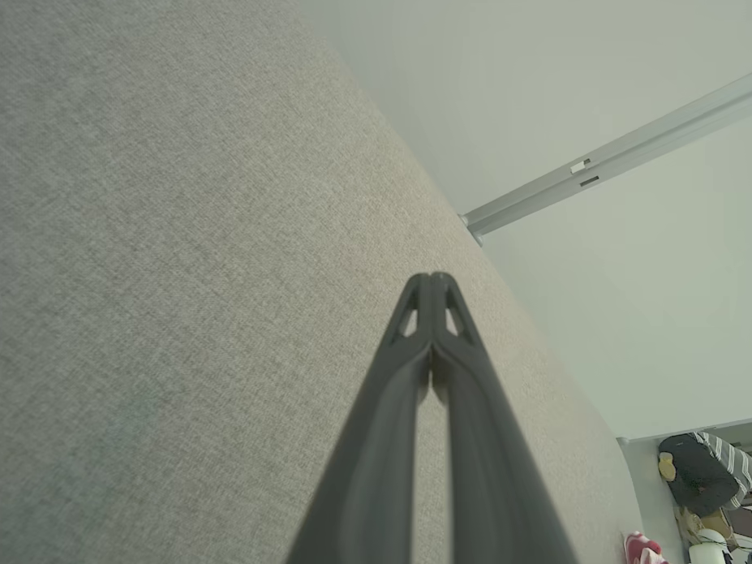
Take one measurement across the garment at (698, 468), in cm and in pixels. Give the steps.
Real size ≈ 38.5 cm
Edges: (671, 492), (714, 456)
Size in pixels = √((714 − 671)² + (492 − 456)²) = 56 px
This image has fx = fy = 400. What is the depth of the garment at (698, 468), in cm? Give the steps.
Depth = focal length × real size ÷ size in pixels = 400 × 38.5 ÷ 56 = 275.0 cm
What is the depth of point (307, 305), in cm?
20.0
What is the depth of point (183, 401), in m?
0.139
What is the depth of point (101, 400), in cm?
12.0
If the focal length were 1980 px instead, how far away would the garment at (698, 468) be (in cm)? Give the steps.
Depth = focal length × real size ÷ size in pixels = 1980 × 38.5 ÷ 56 = 1361.2 cm
